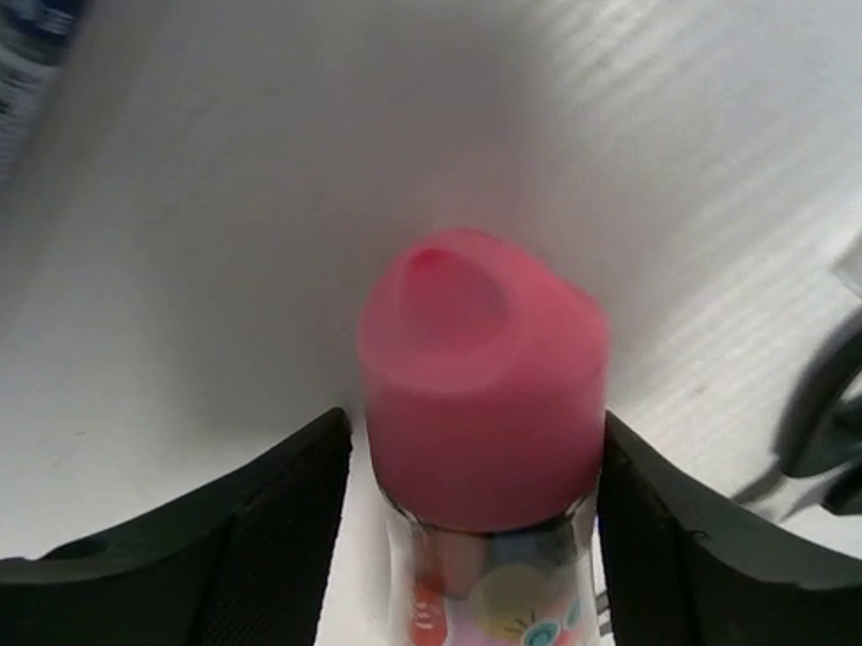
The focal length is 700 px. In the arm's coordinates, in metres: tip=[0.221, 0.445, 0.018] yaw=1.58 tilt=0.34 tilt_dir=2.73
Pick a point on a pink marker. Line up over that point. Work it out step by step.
Pink marker: pixel (484, 351)
Where the gripper would land: (468, 420)
Error right in the image ≈ 0.001 m
Error up in the image ≈ 0.028 m
Image right, in the arm's axes = (cos(yaw), sin(yaw)) = (cos(1.58), sin(1.58)) = (-0.009, 1.000)
Image up, in the arm's axes = (-sin(yaw), cos(yaw)) = (-1.000, -0.009)
Move = error right · image right + error up · image up = 0.001 · (-0.009, 1.000) + 0.028 · (-1.000, -0.009) = (-0.028, 0.001) m
Target = tip + move = (0.221, 0.445) + (-0.028, 0.001) = (0.193, 0.446) m
Distance to move = √((-0.028)² + 0.001²) = 0.028 m
Lined up already (within 0.02 m)? 0.028 ≥ 0.02, so no
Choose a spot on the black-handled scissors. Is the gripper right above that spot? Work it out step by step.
Black-handled scissors: pixel (854, 455)
Where the gripper would land: (468, 420)
Error right in the image ≈ 0.092 m
Error up in the image ≈ -0.017 m
Image right, in the arm's axes = (cos(yaw), sin(yaw)) = (cos(1.58), sin(1.58)) = (-0.009, 1.000)
Image up, in the arm's axes = (-sin(yaw), cos(yaw)) = (-1.000, -0.009)
Move = error right · image right + error up · image up = 0.092 · (-0.009, 1.000) + (-0.017) · (-1.000, -0.009) = (0.016, 0.092) m
Target = tip + move = (0.221, 0.445) + (0.016, 0.092) = (0.237, 0.537) m
Distance to move = √(0.016² + 0.092²) = 0.093 m
Lined up (within 0.02 m)? 0.093 ≥ 0.02, so no
